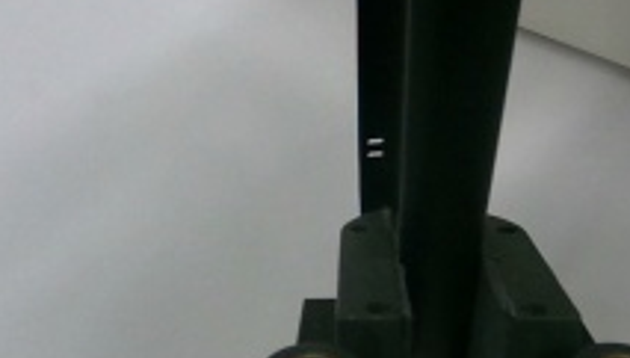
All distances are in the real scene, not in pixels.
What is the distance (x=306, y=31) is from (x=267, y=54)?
23 millimetres

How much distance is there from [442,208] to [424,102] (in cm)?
1.5

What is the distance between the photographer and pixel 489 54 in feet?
0.228

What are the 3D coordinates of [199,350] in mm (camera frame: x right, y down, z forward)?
(-32, 48, 181)

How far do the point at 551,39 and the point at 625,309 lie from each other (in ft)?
0.420

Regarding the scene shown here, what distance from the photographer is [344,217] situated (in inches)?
8.35

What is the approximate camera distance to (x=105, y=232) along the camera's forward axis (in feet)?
0.695

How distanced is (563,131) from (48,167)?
0.185 m

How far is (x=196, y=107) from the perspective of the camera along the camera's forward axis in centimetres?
25.2

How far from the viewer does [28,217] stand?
0.217 metres

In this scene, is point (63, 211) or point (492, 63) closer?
point (492, 63)

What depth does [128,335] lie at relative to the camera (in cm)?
18.5

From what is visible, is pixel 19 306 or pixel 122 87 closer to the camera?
pixel 19 306

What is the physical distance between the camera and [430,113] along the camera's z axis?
0.075 metres

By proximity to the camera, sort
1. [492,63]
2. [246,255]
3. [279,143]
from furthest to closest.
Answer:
[279,143], [246,255], [492,63]

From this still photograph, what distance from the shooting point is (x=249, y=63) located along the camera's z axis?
0.885ft

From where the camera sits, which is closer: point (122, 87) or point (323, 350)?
point (323, 350)

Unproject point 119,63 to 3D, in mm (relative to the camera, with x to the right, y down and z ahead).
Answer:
(-78, -46, 272)

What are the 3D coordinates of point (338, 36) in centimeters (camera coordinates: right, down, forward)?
(1.1, -6.0, 28.0)

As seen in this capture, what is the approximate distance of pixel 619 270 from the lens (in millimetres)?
192

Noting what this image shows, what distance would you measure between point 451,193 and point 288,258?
0.414 ft

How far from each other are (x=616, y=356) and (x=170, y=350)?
0.452 feet

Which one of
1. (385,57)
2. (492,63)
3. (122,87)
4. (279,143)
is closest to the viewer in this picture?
(492,63)
